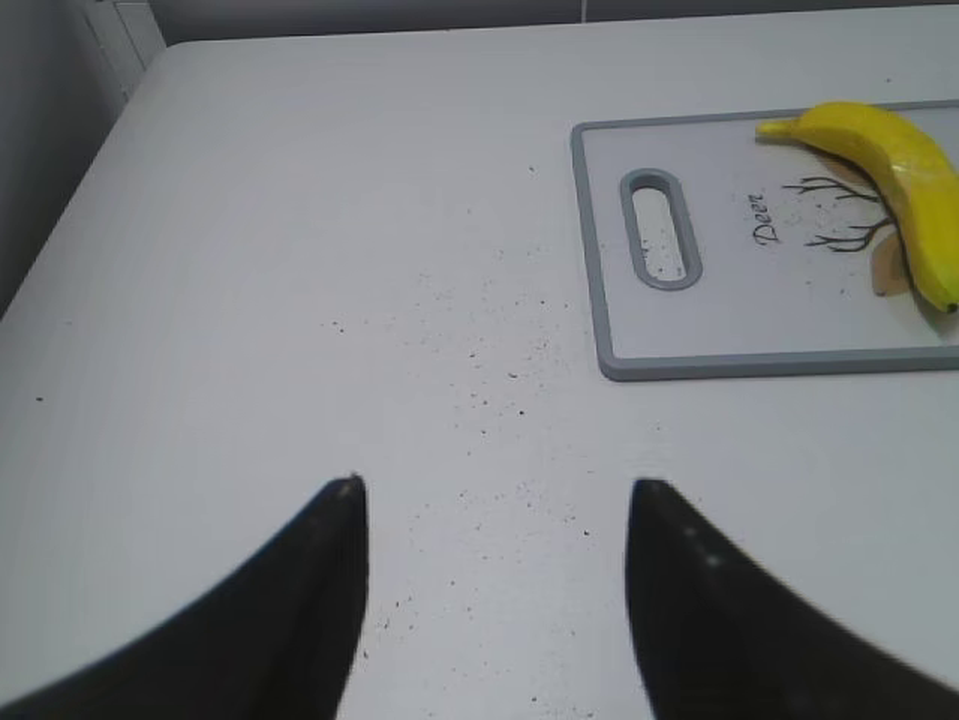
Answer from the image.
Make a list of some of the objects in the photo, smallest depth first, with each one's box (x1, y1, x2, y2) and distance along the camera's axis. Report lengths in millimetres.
- gray cutting board: [572, 100, 959, 381], 422 mm
- yellow banana: [757, 102, 959, 312], 436 mm

